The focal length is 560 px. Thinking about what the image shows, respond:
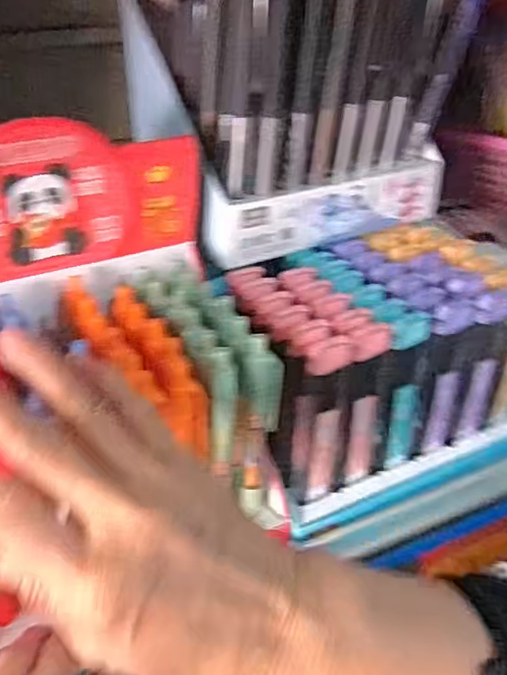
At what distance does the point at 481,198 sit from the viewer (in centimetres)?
50.7

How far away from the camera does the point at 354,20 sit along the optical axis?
11.50 inches

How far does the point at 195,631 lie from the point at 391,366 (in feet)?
0.562

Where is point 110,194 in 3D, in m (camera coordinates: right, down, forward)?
(-0.072, -0.072, 0.276)

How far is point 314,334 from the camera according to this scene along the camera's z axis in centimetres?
27.6

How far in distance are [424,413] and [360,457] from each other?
4.7cm

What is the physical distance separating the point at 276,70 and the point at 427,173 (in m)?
0.136

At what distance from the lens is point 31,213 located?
0.842 ft

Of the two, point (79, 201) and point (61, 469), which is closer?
point (61, 469)

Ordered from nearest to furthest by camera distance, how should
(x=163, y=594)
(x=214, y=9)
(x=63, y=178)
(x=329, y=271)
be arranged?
(x=163, y=594) < (x=63, y=178) < (x=214, y=9) < (x=329, y=271)

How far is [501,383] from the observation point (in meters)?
0.356

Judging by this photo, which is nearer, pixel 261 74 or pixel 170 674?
pixel 170 674

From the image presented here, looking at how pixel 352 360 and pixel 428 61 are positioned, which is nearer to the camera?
pixel 352 360

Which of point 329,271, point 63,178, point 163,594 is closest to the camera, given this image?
point 163,594

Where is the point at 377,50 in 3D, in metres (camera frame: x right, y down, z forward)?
(0.065, -0.154, 0.312)

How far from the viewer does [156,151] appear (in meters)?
0.279

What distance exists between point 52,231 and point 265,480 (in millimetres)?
166

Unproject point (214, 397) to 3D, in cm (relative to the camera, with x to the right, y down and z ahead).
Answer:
(-1.8, 2.5, 24.0)

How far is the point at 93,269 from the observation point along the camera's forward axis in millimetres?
301

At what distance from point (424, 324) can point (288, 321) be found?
6.9 cm

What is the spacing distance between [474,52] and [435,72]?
0.191 meters

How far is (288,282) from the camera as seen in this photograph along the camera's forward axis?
316 mm

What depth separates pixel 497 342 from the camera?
0.336 meters
